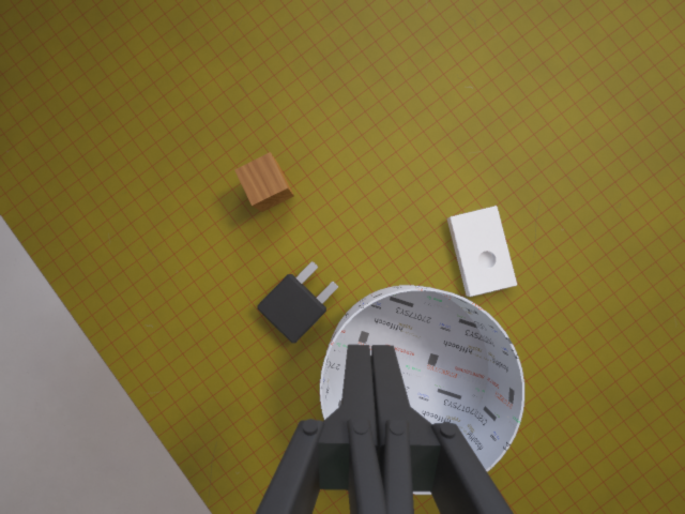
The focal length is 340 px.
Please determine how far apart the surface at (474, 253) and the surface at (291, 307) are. 15 centimetres.
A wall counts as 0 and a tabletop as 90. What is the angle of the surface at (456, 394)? 90 degrees.
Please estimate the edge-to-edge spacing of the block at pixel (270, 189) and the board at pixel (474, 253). 12 centimetres.
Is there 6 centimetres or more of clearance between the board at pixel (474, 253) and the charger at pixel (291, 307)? Yep.
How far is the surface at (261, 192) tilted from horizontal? 1 degree.
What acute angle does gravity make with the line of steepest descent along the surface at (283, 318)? 90 degrees.
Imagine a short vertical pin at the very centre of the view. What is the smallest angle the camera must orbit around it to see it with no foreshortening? 88 degrees.
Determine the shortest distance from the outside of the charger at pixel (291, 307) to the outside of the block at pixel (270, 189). 5 centimetres.
